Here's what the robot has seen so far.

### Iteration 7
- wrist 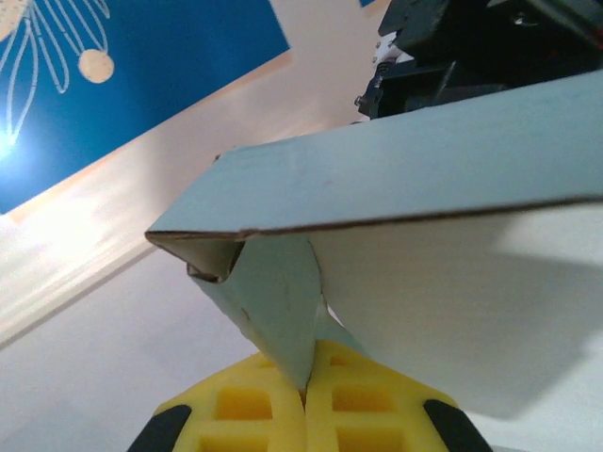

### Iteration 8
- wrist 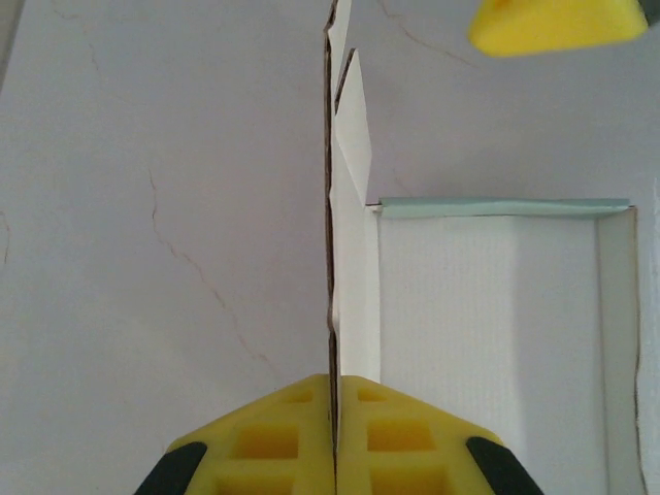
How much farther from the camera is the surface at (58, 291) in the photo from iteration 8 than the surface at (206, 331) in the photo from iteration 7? 6.6 cm
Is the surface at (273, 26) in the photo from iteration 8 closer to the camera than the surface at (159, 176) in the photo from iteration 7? yep
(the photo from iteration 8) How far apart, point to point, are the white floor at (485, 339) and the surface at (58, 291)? around 36.3 cm
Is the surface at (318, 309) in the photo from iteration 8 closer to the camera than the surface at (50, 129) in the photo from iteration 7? yep
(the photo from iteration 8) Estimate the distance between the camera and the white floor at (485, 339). around 25.3 cm
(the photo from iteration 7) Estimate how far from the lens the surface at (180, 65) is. around 45.8 cm
